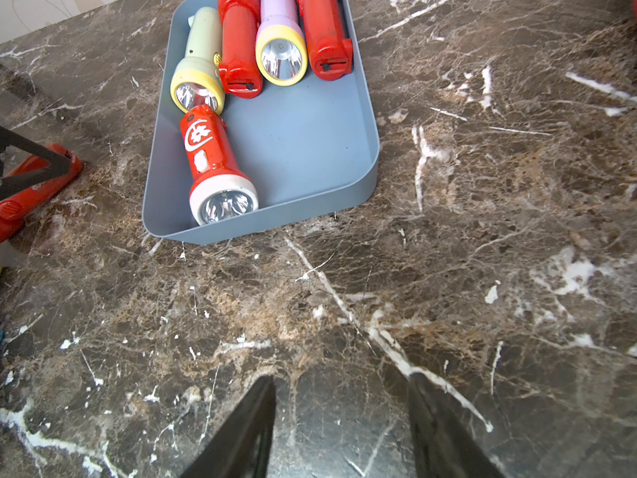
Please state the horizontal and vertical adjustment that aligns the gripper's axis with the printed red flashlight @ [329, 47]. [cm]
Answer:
left 1.1, up 11.8
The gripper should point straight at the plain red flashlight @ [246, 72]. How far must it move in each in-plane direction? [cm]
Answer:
left 8.7, up 10.2
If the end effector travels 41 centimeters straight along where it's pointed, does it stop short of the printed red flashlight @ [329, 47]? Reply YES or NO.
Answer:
NO
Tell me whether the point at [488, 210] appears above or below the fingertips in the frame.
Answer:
above
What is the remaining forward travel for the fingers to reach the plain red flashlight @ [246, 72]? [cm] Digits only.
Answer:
21.9
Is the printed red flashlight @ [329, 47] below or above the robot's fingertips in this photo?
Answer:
above
